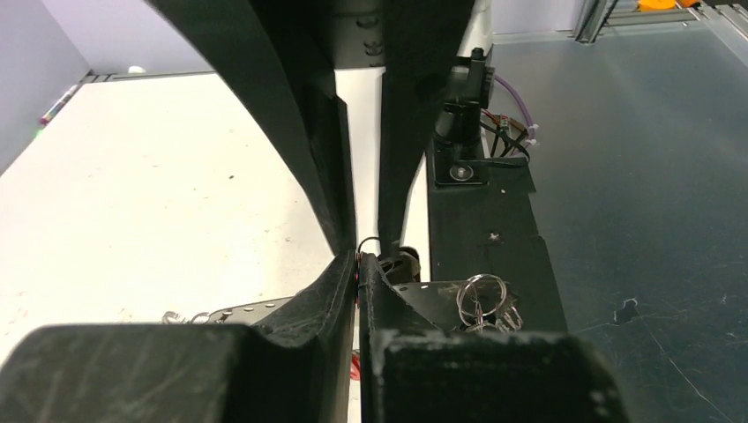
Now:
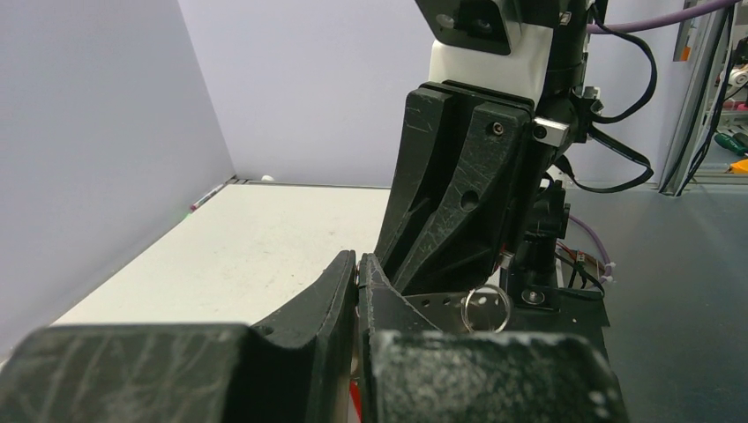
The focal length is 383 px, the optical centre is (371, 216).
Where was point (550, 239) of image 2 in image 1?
[474, 109]
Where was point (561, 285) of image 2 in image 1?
[487, 155]
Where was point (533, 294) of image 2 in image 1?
[461, 170]
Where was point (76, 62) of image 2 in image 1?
out of view
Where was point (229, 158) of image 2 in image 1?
[74, 47]
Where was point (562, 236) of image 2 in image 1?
[485, 106]
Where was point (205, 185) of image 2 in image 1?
[51, 89]
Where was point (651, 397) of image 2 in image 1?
[574, 253]
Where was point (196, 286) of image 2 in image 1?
[77, 223]
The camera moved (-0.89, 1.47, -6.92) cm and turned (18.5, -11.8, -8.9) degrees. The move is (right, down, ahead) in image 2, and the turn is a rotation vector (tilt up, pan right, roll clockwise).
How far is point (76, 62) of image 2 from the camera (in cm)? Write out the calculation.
Match in image 1: out of view, so can't triangulate
Depth by eye: about 67.9 cm
